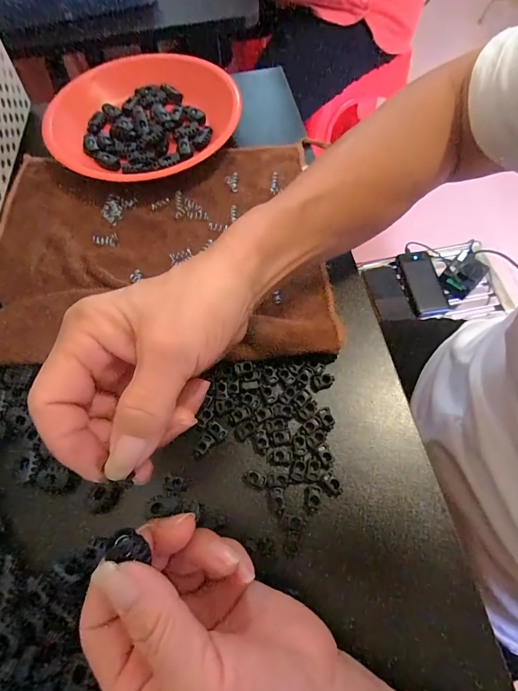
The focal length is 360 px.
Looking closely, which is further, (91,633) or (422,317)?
(422,317)

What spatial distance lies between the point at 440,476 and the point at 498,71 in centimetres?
30.6

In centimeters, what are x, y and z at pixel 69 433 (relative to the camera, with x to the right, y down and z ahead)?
(-8.3, 3.9, 15.9)

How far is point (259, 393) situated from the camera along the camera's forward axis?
10.38 inches

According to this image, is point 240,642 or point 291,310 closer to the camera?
point 240,642

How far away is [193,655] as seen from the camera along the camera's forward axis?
0.13 m

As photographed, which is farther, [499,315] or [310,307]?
[499,315]

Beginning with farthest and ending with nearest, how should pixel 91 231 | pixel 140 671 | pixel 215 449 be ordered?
1. pixel 91 231
2. pixel 215 449
3. pixel 140 671

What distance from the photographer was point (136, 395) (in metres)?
0.15

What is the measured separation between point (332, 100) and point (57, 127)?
0.78 metres

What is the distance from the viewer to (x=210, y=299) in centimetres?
17.2

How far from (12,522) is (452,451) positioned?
342 mm

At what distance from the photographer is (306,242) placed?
22.4 centimetres

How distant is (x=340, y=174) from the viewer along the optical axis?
0.760 feet

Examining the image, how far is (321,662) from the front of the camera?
0.16m

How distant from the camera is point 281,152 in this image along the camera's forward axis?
0.36m

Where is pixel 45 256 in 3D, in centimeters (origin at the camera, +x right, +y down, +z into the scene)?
(-19.1, -7.9, 32.3)

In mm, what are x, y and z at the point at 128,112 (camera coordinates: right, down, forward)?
(-139, -247, 384)

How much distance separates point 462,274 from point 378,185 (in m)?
0.62

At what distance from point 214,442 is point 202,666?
0.429 feet

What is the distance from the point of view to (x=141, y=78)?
1.328ft

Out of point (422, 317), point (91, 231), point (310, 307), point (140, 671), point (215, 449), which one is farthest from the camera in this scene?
point (422, 317)

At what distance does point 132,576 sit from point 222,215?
286 mm
